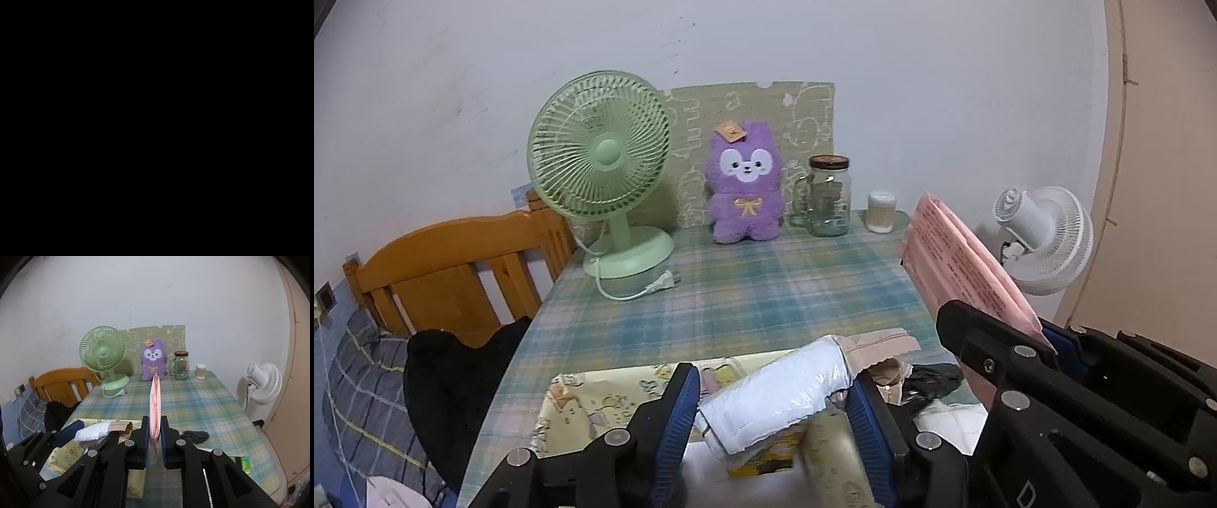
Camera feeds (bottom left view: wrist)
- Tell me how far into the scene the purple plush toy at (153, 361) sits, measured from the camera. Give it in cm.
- ~59.8cm.
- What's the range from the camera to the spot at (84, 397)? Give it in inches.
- ~31.9in.
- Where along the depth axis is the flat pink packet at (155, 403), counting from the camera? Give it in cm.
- ~11.3cm.
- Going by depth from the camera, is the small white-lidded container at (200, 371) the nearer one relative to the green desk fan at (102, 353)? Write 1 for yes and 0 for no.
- 0
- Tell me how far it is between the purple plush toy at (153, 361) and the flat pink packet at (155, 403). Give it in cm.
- ~51.0cm.
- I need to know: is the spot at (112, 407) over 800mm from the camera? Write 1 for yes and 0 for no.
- 0
